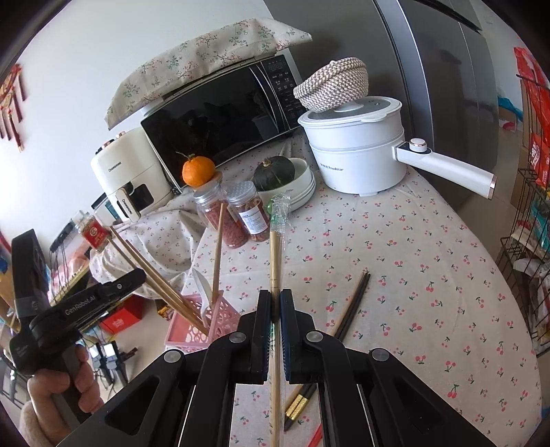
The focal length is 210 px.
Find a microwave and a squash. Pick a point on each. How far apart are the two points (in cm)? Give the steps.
Microwave: at (218, 117), depth ≈ 49.1 cm
Squash: at (274, 173), depth ≈ 44.7 cm
Offset across the image ≈ 24.4 cm
Depth offset = 49.1 − 44.7 = 4.4 cm
Distance = √(offset across the image² + depth offset²) = √(24.4² + 4.4²) = 24.8 cm
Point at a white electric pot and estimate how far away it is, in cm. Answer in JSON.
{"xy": [361, 151], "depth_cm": 34.6}
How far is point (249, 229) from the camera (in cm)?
43.2
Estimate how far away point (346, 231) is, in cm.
38.2
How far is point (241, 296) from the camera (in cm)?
36.4
